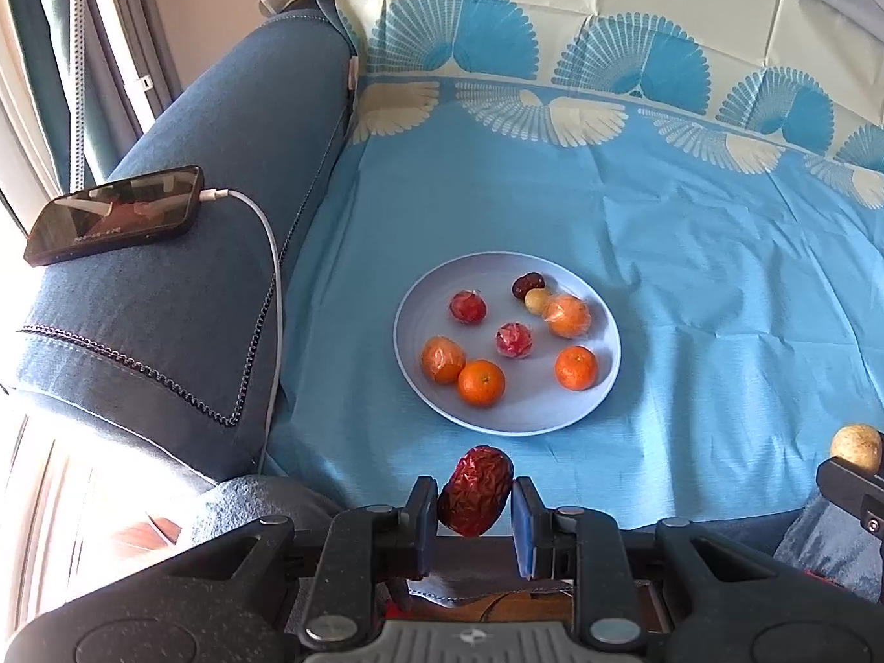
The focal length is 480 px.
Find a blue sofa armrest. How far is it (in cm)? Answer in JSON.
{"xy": [147, 343], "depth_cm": 25.6}
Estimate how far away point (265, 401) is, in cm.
35.6
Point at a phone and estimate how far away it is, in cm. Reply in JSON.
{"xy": [154, 206], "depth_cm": 28.5}
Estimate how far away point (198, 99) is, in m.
0.390
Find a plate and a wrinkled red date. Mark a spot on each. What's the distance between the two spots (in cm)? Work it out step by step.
Plate: at (535, 404), depth ≈ 39.8 cm
Wrinkled red date: at (475, 495), depth ≈ 13.8 cm
Offset across the image ≈ 5.0 cm
Depth offset = 39.8 - 13.8 = 26.0 cm
Distance = √(offset across the image² + depth offset²) = √(5.0² + 26.0²) = 26.5 cm
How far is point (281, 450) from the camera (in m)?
0.358
